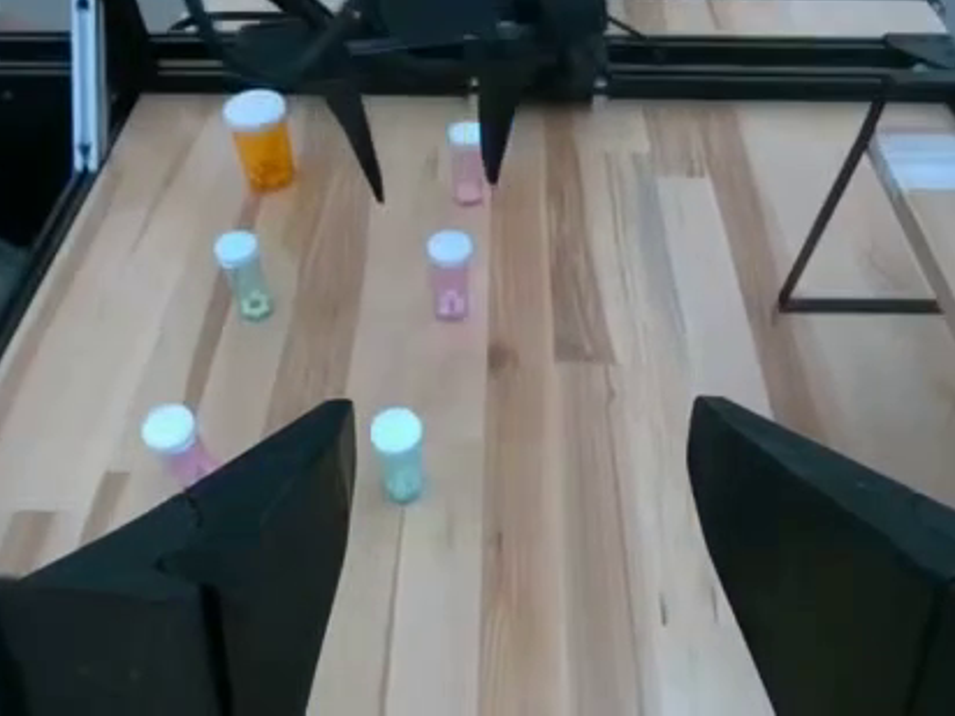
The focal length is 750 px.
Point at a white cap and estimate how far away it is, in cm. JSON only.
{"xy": [256, 110], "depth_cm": 55.8}
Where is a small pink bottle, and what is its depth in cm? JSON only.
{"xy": [448, 249], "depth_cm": 46.8}
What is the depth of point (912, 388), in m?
0.469
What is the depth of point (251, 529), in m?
0.067
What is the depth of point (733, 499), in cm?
9.0
